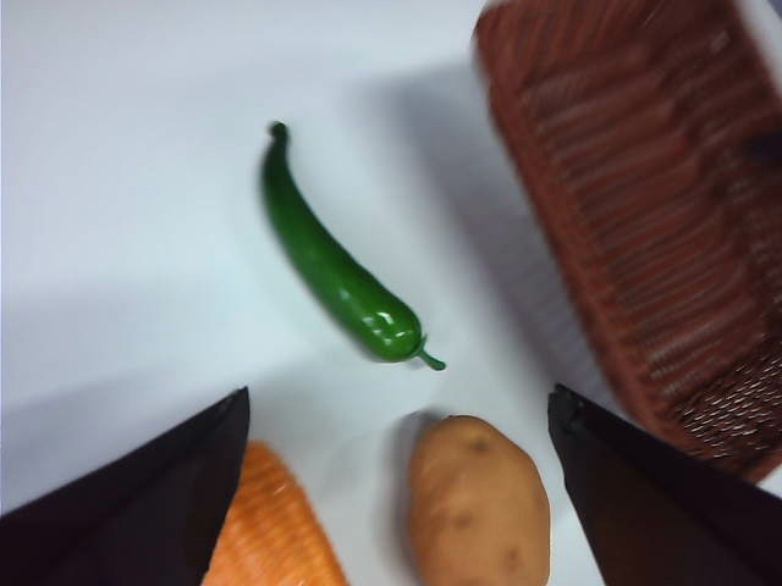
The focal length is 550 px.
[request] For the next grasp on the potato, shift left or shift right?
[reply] right
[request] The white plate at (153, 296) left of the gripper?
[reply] yes
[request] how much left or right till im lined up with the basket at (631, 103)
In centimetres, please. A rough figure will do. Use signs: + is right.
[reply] +16
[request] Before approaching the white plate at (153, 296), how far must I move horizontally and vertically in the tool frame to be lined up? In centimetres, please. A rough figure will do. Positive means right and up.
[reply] -12, -3
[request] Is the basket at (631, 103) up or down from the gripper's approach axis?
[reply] up
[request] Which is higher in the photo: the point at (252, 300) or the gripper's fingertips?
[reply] the point at (252, 300)
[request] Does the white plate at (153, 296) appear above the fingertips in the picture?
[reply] yes
